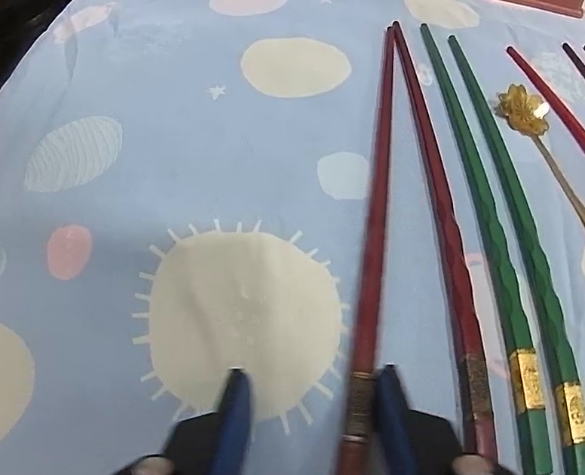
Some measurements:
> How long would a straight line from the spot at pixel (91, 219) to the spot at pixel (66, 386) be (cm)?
6.3
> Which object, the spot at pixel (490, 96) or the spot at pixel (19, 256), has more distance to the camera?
spot at pixel (490, 96)
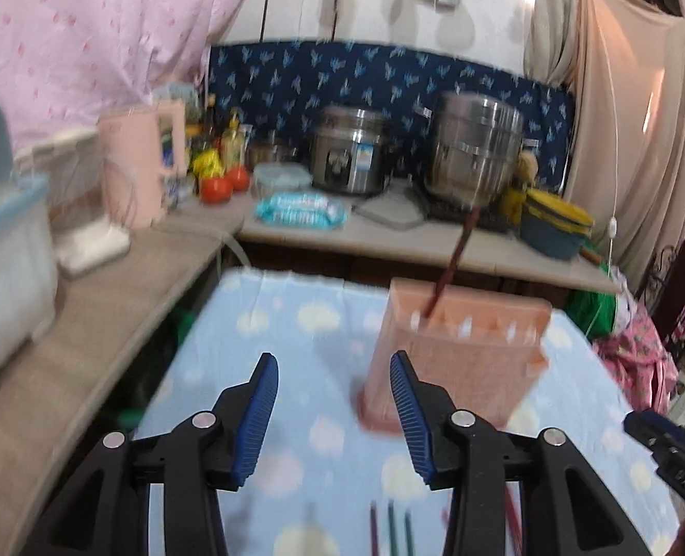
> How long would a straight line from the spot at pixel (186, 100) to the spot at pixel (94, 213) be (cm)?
72.5
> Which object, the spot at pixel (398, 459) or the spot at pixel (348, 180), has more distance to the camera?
spot at pixel (348, 180)
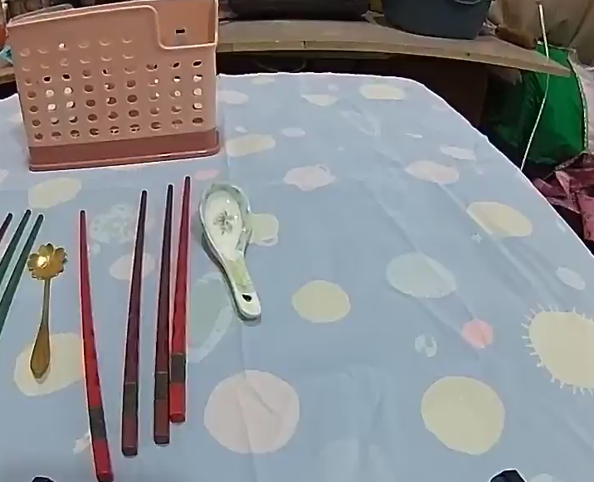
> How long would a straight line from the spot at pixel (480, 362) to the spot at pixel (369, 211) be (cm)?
15.4
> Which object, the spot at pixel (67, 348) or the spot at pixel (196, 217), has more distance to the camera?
spot at pixel (196, 217)
